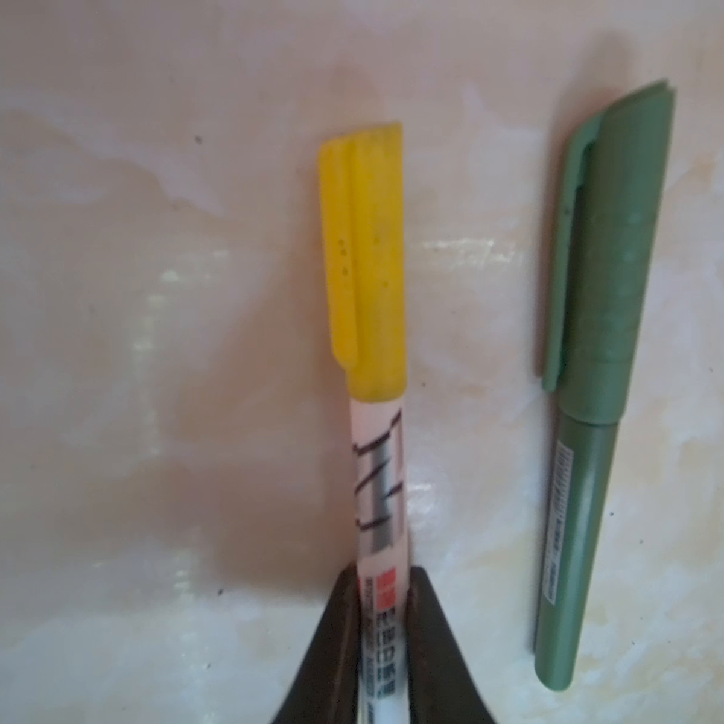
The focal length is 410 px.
the dark green pen at column 619, row 149 end-to-end length: 13 centimeters
